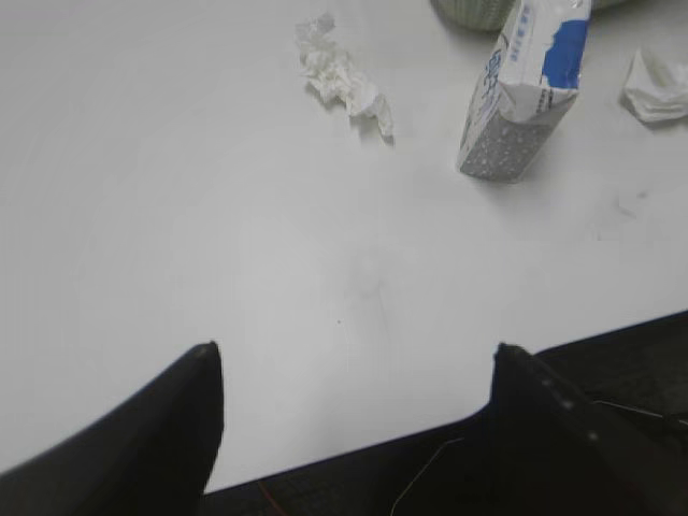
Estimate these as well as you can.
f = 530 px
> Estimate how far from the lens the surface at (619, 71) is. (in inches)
15 inches.
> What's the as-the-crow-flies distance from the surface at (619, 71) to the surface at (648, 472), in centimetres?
38 centimetres.
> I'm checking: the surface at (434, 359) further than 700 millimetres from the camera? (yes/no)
No.
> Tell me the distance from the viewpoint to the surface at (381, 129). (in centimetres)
35 centimetres.
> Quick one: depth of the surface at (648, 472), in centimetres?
7 centimetres.
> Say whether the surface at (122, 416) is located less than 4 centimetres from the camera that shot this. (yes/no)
No.
